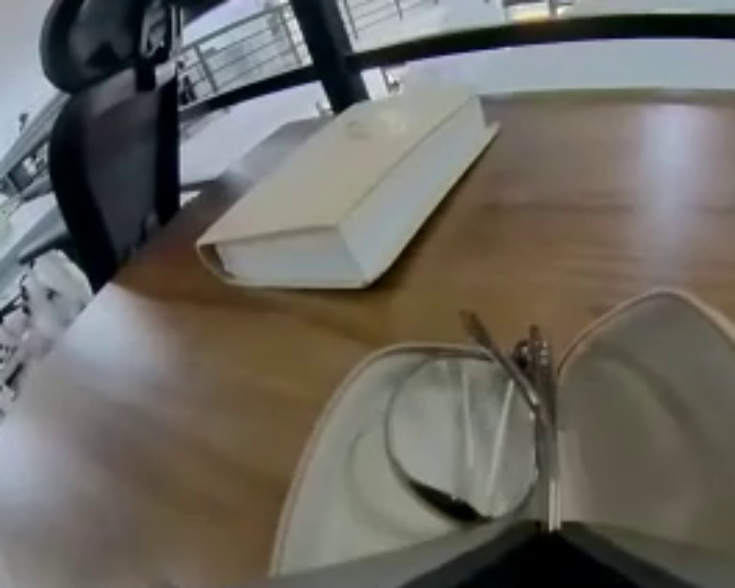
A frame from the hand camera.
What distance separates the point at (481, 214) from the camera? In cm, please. 27.3 cm
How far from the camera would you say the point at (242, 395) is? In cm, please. 25.1 cm
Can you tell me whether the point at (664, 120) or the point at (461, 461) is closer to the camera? The point at (461, 461)
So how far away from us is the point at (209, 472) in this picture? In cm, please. 22.2 cm
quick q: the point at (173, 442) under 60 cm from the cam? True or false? True
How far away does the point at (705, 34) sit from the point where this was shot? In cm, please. 30.7 cm
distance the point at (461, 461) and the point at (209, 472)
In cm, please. 13.9 cm
